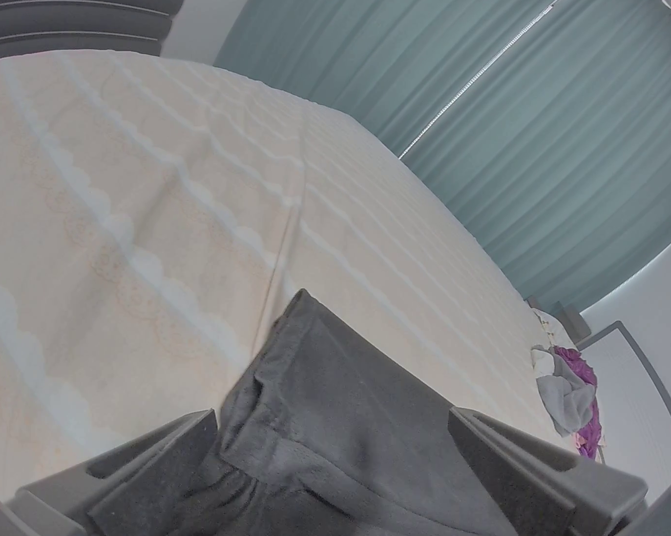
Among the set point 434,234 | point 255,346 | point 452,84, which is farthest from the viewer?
point 452,84

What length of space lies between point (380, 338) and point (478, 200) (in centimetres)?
153.6

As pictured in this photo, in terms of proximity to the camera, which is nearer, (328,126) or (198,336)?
(198,336)

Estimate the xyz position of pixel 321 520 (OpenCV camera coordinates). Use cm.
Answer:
(-0.7, 11.7, 8.4)

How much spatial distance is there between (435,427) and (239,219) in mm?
232

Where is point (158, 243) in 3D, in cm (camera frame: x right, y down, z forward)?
(-10.5, -1.7, 13.3)

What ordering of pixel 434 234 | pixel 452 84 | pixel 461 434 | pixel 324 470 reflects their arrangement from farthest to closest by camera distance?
pixel 452 84 → pixel 434 234 → pixel 324 470 → pixel 461 434

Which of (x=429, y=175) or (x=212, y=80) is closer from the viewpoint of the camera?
(x=212, y=80)

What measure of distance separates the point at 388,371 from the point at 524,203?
1659mm

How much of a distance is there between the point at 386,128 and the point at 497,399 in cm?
153.4

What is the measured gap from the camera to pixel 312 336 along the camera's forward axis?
0.521 ft

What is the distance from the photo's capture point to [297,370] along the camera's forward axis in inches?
5.33

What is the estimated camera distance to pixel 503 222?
55.32 inches

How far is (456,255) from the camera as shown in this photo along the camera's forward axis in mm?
607

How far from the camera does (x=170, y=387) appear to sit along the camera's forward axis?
9.3 cm

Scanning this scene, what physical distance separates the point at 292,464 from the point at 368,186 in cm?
45.2

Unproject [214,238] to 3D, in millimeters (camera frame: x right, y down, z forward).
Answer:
(-83, -22, 165)

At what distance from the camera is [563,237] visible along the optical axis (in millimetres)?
1292

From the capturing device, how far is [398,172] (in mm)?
865

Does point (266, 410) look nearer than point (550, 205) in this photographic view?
Yes

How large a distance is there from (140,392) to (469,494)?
0.245m

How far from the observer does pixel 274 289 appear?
17.0 centimetres

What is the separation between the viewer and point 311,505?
8.8cm
